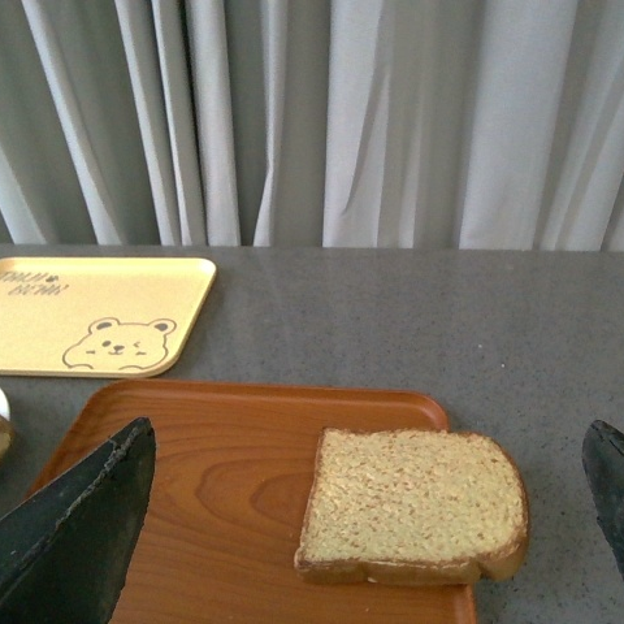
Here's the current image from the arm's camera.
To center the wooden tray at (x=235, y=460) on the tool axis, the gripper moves 8.0 centimeters to the left and 22.9 centimeters down.
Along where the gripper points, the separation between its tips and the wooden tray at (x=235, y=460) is 21.8 centimeters.
